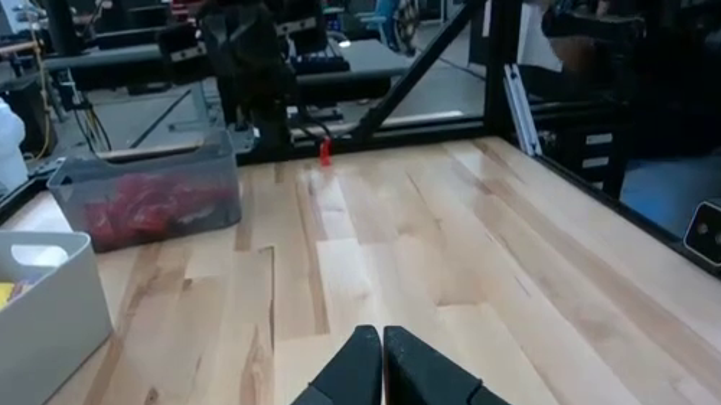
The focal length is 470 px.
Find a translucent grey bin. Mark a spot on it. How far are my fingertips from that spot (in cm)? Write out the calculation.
Where the fingertips would meet: at (381, 345), depth: about 11.0 cm
Translucent grey bin: at (147, 201), depth: about 49.6 cm
Ahead = object depth - fingertip depth = 49.6 - 11.0 = 38.6 cm
Right of the fingertips: about -21.3 cm
Down from the fingertips: about -8.6 cm
Distance = sqrt(ahead^2 + right^2 + down^2) = sqrt(38.6^2 + (-21.3)^2 + (-8.6)^2) = 44.9 cm
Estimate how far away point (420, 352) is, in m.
0.09
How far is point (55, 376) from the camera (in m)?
0.33
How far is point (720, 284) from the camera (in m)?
0.37
